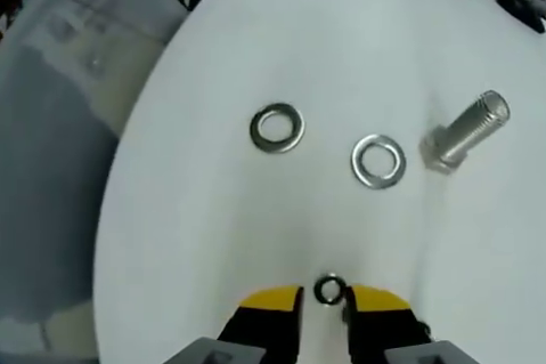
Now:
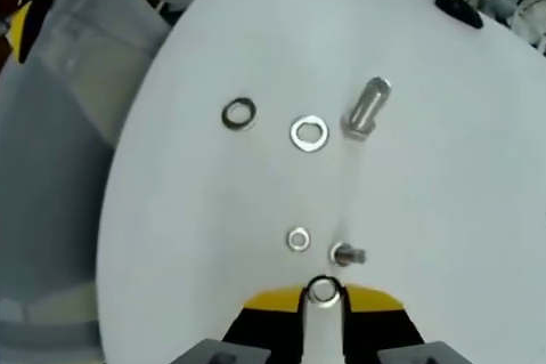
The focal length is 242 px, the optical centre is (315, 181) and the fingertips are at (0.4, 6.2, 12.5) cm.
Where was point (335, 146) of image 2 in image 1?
[413, 183]
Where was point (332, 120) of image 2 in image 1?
[406, 144]
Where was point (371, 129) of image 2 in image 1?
[461, 160]
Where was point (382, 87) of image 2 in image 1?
[499, 110]
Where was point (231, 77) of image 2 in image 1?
[265, 74]
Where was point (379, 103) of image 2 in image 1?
[487, 130]
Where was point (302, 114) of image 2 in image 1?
[365, 135]
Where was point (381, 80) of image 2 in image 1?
[499, 99]
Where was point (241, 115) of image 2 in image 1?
[278, 129]
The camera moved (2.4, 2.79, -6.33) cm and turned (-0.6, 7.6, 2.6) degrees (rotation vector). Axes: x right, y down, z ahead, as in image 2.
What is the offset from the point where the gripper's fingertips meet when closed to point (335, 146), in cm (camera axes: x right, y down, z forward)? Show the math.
Match in image 1: (413, 183)
Lens distortion: too large to triangulate
Estimated depth ≈ 21.8 cm
Right of the camera = (x − centre x) × depth / focal length = (335 − 315) × 21.8 / 242 = 1.8 cm
Down from the camera = (y − centre y) × depth / focal length = (146 − 181) × 21.8 / 242 = -3.2 cm
From the fingertips = (right, down, depth) − fingertips = (1.8, -3.2, 21.8) − (0.4, 6.2, 12.5) = (1.4, -9.4, 9.3) cm
Between the fingers? no
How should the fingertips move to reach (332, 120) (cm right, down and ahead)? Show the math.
Match in image 1: (406, 144)
Lens distortion: too large to triangulate
Estimated depth ≈ 22.5 cm
Right of the camera = (x − centre x) × depth / focal length = (332 − 315) × 22.5 / 242 = 1.6 cm
Down from the camera = (y − centre y) × depth / focal length = (120 − 181) × 22.5 / 242 = -5.7 cm
From the fingertips = (right, down, depth) − fingertips = (1.6, -5.7, 22.5) − (0.4, 6.2, 12.5) = (1.2, -11.9, 10.0) cm
Between the fingers? no
